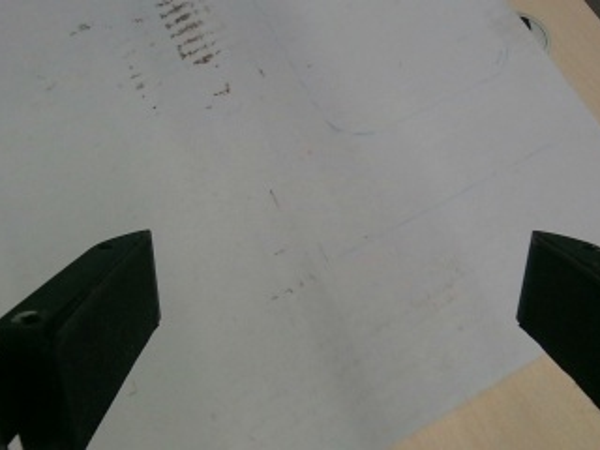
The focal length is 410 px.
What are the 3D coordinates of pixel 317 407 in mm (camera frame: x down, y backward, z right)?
(117, -259, 11)

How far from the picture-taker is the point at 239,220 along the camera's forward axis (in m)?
0.291

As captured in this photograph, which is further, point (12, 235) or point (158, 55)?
point (158, 55)

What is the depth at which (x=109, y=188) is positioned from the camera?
29.3 centimetres

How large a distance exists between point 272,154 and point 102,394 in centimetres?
24.8

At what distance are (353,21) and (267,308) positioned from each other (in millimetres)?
248

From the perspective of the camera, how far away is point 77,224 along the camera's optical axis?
285 millimetres

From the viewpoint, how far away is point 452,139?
0.317 m

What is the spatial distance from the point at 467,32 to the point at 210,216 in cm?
26.6

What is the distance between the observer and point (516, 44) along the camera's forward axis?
1.132ft

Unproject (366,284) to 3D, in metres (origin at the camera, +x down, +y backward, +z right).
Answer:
(0.041, -0.283, 0.046)

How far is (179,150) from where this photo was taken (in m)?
0.303

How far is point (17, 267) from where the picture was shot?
275 mm

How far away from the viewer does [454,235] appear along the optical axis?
29.5 cm

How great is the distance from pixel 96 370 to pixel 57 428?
1.0cm

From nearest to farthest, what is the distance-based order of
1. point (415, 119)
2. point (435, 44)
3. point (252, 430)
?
point (252, 430)
point (415, 119)
point (435, 44)

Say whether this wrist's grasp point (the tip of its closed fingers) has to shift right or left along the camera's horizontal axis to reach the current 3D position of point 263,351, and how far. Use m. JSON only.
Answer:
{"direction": "left", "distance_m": 0.033}

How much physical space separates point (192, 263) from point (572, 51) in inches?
15.09

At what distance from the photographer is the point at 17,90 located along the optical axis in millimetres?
311

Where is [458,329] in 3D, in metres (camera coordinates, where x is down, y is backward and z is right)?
(0.071, -0.277, 0.108)

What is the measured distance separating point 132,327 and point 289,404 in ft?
0.656

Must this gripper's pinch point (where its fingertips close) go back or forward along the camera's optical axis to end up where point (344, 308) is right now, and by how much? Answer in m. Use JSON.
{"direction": "forward", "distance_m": 0.165}

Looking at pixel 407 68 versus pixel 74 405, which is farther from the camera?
pixel 407 68

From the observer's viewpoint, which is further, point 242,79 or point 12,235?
point 242,79

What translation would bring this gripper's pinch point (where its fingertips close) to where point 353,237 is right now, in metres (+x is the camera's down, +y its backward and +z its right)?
(0.002, -0.179, 0.029)

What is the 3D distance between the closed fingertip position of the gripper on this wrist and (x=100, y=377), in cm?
6.3

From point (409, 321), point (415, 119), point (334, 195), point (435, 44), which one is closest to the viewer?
point (409, 321)
